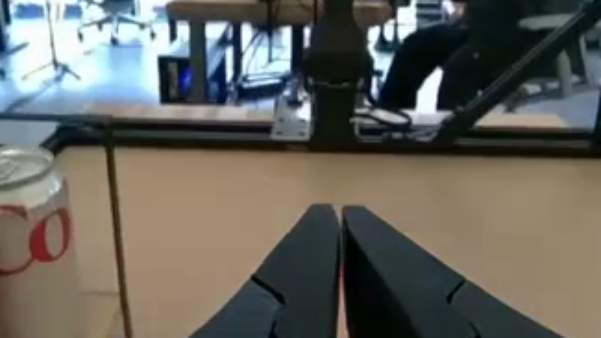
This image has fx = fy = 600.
Operator: What is the depth separation between the point at (433, 253) and the point at (206, 78), the farther of the two? I need it in mm. Just the number.
Robot: 1639
Operator: The point at (36, 300) or the point at (378, 23): which one is farther away from the camera?
Robot: point at (378, 23)
Operator: I'm trying to figure out if the point at (302, 152) or the point at (457, 200) is closer to the camera. Which?
Robot: point at (457, 200)
Operator: What distance separates the point at (106, 21) from the camera? I need it in mm. Just the number.
Robot: 4221
Operator: The point at (433, 253) to the point at (457, 200), how far? I need it in mm. Just the number.
Robot: 134
Operator: how far apart the point at (206, 78) and the point at (106, 21)
I need it in mm. Just the number.
Robot: 2355
